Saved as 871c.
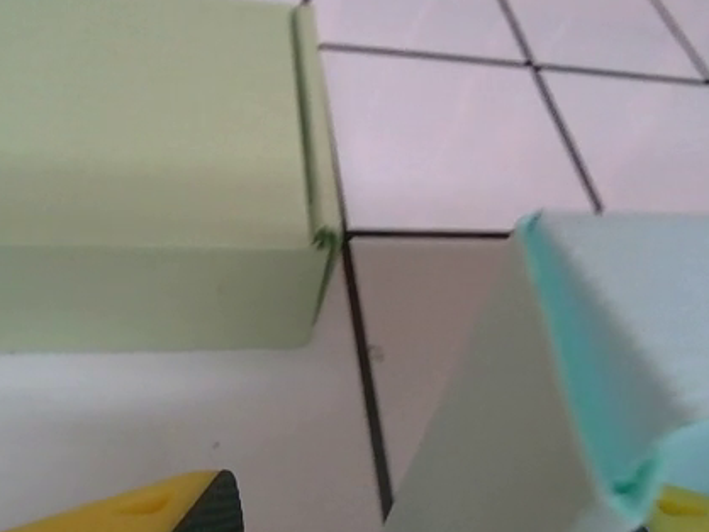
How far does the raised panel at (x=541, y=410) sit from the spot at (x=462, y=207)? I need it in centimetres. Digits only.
16.1
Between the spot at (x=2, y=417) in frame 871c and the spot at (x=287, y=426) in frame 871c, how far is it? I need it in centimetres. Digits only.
6.7
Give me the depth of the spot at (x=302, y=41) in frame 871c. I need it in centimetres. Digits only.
20.6
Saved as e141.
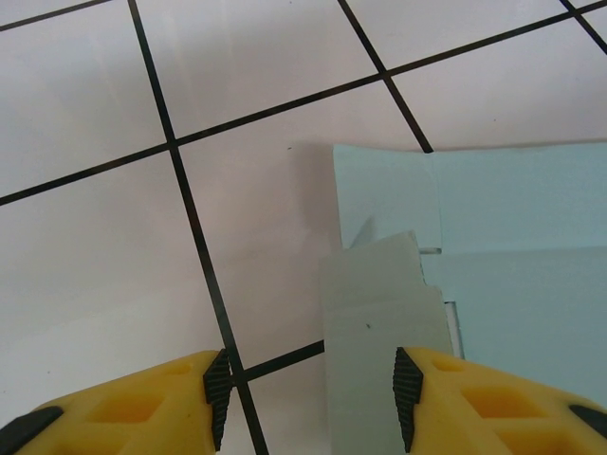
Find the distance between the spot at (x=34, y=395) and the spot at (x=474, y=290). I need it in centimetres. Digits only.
15.8
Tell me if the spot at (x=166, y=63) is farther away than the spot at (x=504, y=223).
yes
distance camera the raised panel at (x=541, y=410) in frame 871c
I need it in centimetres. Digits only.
7.8
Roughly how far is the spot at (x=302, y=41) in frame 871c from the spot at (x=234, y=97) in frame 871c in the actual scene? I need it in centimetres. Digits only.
3.5
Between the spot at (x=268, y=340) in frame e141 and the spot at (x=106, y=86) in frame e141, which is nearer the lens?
spot at (x=268, y=340) in frame e141
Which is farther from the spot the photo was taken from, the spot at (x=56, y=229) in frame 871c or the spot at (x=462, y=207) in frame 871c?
spot at (x=462, y=207) in frame 871c
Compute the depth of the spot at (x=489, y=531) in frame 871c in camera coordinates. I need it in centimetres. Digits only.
9.1
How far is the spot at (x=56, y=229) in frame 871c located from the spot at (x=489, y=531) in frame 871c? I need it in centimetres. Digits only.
11.1
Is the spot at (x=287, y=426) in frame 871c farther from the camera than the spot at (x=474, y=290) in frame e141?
yes
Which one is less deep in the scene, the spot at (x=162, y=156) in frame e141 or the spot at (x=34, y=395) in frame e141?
spot at (x=34, y=395) in frame e141
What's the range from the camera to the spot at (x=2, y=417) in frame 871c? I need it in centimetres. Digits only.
16.3
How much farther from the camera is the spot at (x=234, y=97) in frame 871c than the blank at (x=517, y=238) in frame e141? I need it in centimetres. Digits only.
4.5
